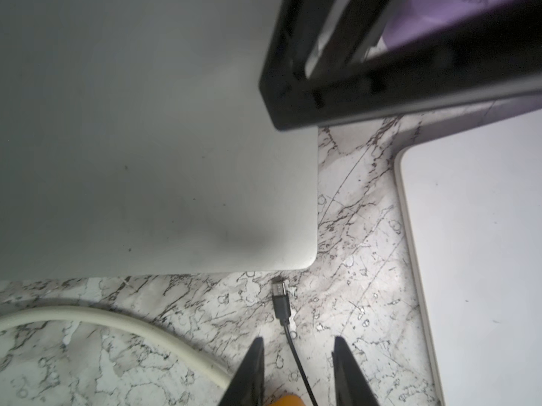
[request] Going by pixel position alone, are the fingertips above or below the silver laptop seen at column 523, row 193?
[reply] The fingertips appear below the silver laptop seen at column 523, row 193 in the image.
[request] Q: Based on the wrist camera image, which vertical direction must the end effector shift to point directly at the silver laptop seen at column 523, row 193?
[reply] Shift up.
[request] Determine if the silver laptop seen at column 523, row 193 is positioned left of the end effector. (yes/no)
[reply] No.
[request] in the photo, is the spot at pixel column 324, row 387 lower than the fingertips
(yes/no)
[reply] Yes.
